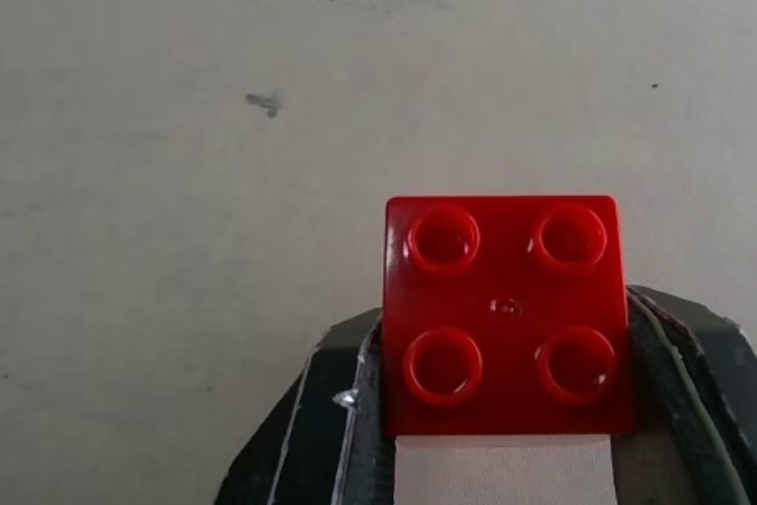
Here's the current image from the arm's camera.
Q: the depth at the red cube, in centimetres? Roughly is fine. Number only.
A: 8
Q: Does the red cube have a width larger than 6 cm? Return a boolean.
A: false
